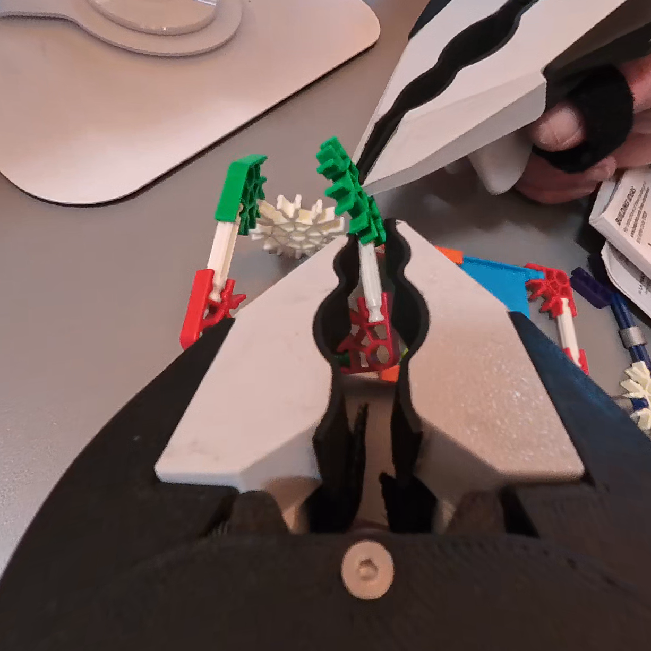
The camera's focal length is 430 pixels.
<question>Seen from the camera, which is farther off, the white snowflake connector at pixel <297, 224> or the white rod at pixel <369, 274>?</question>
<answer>The white snowflake connector.</answer>
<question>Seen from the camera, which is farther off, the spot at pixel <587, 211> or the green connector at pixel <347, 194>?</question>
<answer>The spot at pixel <587, 211>.</answer>
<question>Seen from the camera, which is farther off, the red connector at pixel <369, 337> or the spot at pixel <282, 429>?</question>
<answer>The red connector at pixel <369, 337>.</answer>
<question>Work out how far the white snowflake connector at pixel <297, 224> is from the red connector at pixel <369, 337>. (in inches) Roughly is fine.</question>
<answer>The distance is about 2 in.</answer>
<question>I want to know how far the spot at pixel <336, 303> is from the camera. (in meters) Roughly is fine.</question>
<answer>Somewhere near 0.10 m.</answer>
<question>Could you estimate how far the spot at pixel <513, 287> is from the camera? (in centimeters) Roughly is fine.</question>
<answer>The spot at pixel <513, 287> sits about 19 cm away.</answer>
